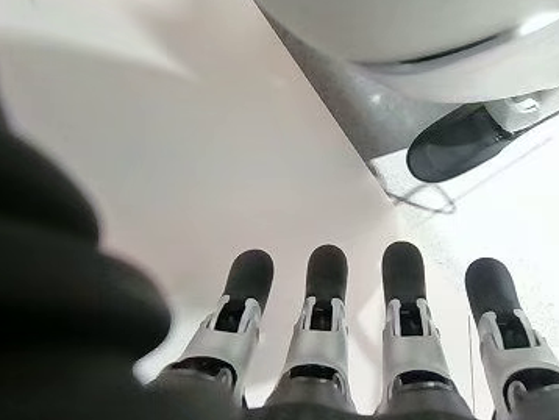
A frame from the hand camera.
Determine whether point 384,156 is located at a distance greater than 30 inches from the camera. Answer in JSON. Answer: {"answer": false}
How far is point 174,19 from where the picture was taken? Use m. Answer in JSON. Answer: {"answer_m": 0.302}
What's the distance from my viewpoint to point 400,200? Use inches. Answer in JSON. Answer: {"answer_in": 21.4}
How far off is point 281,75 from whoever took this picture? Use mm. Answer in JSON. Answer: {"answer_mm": 446}
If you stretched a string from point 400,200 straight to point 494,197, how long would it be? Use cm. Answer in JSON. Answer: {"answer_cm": 10.4}
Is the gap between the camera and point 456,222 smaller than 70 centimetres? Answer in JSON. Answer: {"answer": true}
